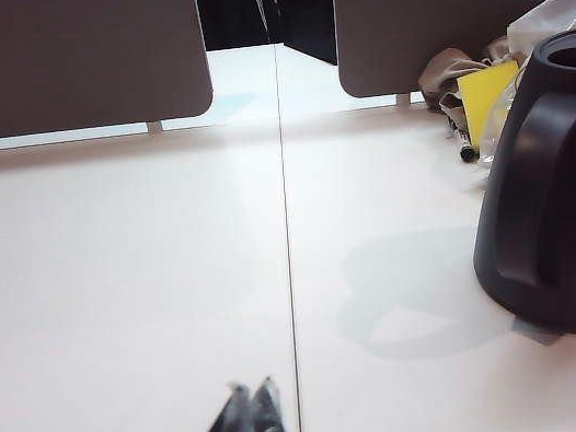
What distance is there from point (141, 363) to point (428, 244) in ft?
0.816

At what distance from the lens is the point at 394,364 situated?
315mm

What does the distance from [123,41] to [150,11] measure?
60 millimetres

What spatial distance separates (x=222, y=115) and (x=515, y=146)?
63.3 cm

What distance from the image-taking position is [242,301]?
0.390 m

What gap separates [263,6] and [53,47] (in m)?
2.397

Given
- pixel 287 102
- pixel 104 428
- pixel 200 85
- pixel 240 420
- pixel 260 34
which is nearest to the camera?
pixel 240 420

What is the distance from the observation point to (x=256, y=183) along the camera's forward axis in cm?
58.5

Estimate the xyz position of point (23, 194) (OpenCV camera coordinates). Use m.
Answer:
(-0.329, -0.028, 0.631)

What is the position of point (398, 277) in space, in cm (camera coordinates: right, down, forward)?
(8.7, 4.9, 39.4)

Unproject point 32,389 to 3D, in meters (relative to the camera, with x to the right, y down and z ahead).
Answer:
(-0.166, 0.113, 0.333)

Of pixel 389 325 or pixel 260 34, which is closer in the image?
pixel 389 325

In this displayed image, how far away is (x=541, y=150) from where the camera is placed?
0.271 meters

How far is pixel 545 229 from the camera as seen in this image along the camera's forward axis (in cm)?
28.0

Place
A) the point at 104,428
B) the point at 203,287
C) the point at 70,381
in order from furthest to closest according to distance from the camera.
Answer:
the point at 203,287
the point at 70,381
the point at 104,428

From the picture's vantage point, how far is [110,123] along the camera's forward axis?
78.4 centimetres

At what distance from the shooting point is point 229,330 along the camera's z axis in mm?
361

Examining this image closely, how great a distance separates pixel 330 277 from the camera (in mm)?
405

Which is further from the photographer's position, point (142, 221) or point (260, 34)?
point (260, 34)

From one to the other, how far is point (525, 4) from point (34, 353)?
2.431ft

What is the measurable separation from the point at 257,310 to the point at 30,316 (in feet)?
0.601

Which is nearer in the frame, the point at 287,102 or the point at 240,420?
the point at 240,420

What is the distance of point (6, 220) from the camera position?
1.871 ft
